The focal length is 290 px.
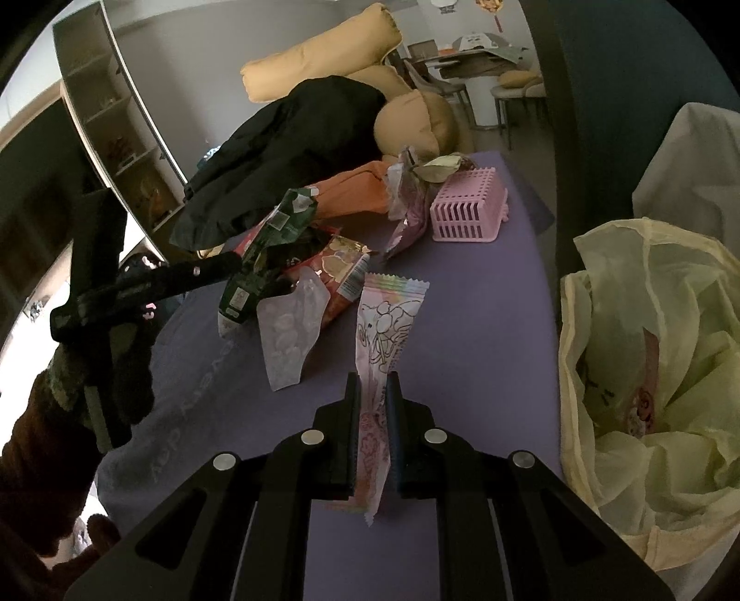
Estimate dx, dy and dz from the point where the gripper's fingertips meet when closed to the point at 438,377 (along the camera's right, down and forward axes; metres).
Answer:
(0.036, -0.001, 0.020)

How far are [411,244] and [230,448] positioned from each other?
8.81 inches

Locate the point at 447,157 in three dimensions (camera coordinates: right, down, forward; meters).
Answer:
(0.066, -0.132, 0.216)

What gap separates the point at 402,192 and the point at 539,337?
160mm

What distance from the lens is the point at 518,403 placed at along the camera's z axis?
12.0 cm

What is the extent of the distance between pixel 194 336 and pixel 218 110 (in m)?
2.402

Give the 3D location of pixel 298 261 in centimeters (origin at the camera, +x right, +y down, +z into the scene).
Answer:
(-6.2, -4.3, 23.8)

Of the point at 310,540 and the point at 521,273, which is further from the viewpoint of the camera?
the point at 521,273

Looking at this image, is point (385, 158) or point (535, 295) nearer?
point (535, 295)

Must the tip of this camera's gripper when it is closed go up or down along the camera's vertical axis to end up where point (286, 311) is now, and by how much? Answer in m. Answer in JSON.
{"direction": "up", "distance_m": 0.037}

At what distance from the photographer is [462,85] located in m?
2.064

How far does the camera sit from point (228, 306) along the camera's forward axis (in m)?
0.231

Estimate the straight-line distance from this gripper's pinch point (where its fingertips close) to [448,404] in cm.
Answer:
4.1

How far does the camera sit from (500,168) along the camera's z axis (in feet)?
0.988

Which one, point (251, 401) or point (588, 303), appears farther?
point (251, 401)

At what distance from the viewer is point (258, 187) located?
50.1cm

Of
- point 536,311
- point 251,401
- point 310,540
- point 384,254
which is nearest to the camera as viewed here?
point 310,540

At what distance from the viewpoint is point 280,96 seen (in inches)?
33.69

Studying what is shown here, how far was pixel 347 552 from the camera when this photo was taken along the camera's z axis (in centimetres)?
9.8

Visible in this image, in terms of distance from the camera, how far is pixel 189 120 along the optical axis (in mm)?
1519

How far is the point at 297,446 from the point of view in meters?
0.071

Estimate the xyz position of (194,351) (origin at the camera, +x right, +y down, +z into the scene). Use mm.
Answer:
(-207, 47, 292)

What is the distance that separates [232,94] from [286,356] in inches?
106.78

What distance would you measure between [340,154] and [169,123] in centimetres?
195.4

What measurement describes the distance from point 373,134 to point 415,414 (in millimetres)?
698

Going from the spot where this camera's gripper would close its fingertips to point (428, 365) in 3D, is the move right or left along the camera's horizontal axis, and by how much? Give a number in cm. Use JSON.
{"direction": "right", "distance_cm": 3.2}

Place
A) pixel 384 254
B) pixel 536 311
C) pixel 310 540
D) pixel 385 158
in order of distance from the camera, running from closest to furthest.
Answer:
pixel 310 540 < pixel 536 311 < pixel 384 254 < pixel 385 158
